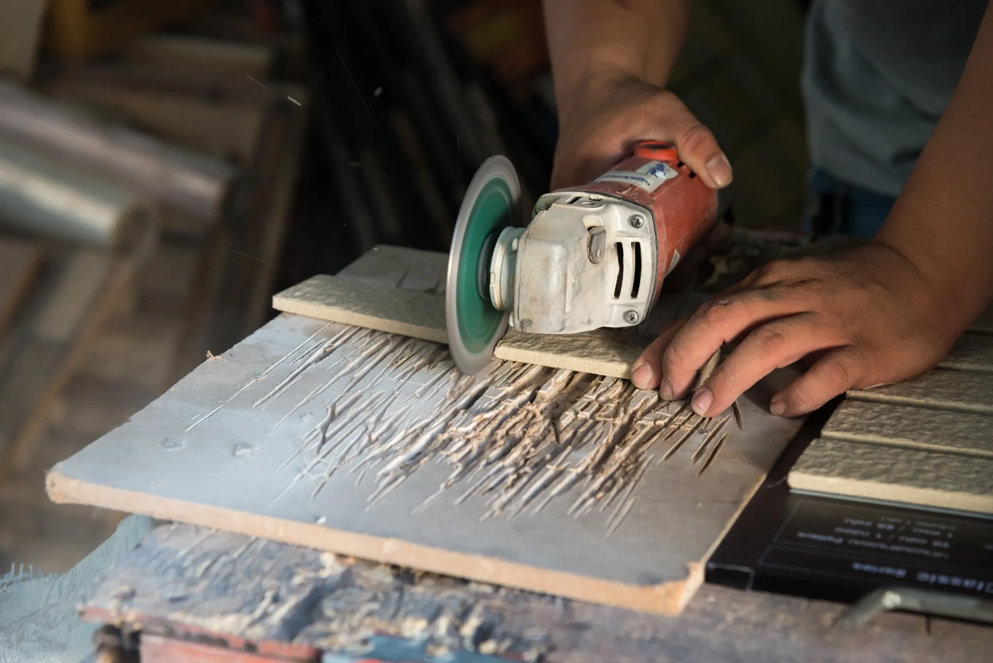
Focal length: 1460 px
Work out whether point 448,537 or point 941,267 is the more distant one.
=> point 941,267
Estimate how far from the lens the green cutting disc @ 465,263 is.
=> approximately 69.5 centimetres
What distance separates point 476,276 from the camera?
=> approximately 71.0 centimetres
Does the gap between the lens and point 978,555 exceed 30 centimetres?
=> yes
